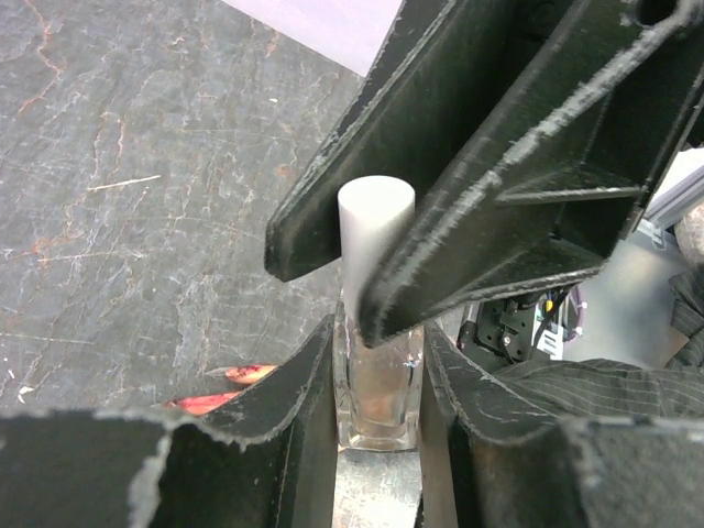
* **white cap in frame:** yep
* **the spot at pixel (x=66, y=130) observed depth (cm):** 51.4
